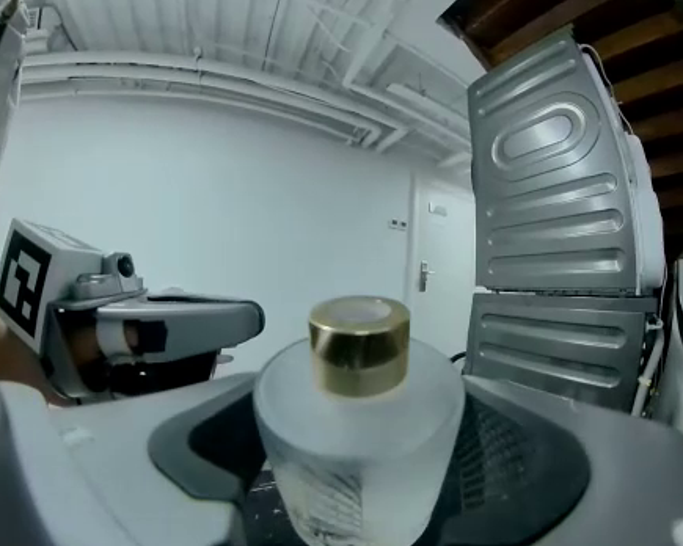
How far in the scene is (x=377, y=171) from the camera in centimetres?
215.8

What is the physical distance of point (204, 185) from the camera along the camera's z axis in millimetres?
1611

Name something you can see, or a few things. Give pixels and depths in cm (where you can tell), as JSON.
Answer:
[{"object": "bottle", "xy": [357, 454]}, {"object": "gold cap", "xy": [360, 341], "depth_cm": 6.0}]

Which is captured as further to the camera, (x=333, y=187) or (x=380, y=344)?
(x=333, y=187)

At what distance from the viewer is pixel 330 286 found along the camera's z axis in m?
2.01

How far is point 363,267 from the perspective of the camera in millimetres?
2121

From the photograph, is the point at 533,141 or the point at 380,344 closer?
the point at 380,344

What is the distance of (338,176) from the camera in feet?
6.61

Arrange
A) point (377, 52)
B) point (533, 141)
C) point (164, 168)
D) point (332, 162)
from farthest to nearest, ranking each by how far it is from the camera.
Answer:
point (332, 162), point (164, 168), point (377, 52), point (533, 141)

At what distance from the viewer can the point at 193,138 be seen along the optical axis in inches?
61.23

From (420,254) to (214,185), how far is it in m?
1.97

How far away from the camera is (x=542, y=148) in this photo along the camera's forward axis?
48.0 centimetres

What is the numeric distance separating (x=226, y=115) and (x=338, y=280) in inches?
66.23

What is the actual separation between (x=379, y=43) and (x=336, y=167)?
3.496ft

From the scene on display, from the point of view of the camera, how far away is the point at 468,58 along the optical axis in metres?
1.04

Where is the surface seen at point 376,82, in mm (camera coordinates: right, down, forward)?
(242, -1481, 1510)

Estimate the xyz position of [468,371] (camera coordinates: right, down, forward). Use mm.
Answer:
(416, 332, 692)

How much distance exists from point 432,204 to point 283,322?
1.93 m
